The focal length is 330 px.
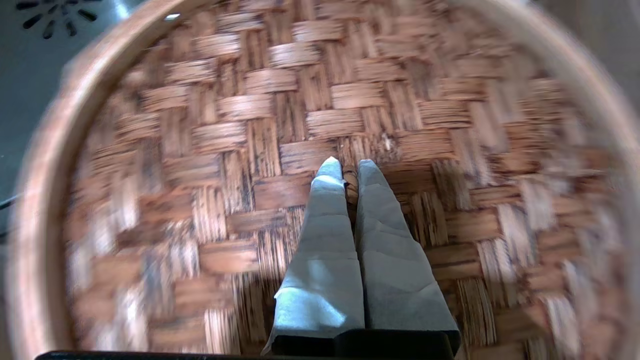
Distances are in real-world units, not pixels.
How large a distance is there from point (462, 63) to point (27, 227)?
0.689ft

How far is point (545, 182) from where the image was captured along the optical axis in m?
0.15

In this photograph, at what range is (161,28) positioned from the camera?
0.534 ft

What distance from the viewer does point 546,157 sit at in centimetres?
15.5

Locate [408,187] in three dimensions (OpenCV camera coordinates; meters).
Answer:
(0.041, 0.001, 0.151)

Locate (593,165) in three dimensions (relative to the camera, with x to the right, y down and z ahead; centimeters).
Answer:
(13.1, -0.9, 15.5)

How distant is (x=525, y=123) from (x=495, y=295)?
0.273 feet

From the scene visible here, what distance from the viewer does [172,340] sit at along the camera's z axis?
0.429 feet

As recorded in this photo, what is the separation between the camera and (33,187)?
0.452 ft

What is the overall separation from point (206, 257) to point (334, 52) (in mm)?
113

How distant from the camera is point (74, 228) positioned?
14.2 centimetres

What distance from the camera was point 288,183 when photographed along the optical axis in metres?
0.15

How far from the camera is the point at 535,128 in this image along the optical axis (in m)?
0.16

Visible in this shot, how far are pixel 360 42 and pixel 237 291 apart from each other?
0.430ft

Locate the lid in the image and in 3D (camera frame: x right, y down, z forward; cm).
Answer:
(250, 125), at (-3.2, -2.8, 15.2)
